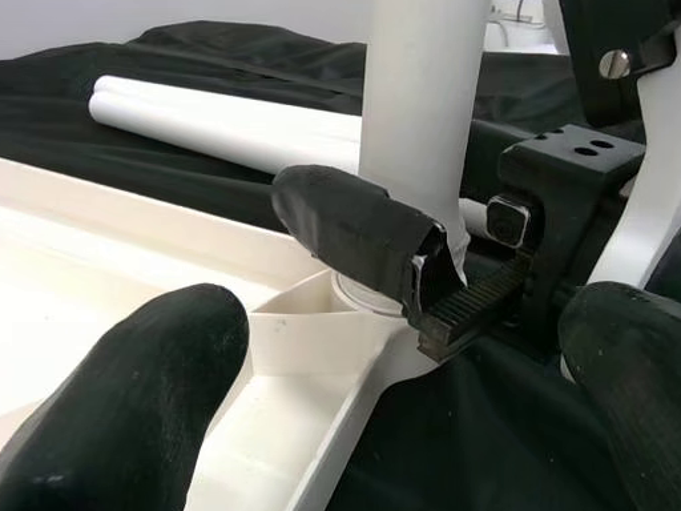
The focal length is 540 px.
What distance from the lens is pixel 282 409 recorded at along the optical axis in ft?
0.624

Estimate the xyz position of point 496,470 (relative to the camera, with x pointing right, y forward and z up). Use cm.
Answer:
(5.8, 19.2, -7.9)

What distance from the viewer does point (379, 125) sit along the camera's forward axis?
0.148 m

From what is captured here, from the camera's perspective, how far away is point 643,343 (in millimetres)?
75

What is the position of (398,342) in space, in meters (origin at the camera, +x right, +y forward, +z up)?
(0.020, 0.179, -0.029)

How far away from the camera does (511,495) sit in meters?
0.185

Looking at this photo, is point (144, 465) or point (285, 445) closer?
point (144, 465)

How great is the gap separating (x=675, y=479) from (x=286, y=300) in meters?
0.138

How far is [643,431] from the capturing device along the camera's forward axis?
73mm

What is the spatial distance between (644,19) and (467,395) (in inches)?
6.12

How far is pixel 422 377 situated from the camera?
22.4cm

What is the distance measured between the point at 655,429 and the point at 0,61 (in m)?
0.581

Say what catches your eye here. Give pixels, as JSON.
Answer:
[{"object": "socket", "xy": [366, 300]}]

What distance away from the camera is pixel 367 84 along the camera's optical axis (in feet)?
0.491

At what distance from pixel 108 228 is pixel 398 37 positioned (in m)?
0.194

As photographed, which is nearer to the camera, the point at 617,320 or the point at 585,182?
the point at 617,320

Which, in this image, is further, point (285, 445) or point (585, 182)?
point (285, 445)

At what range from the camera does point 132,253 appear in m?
0.262
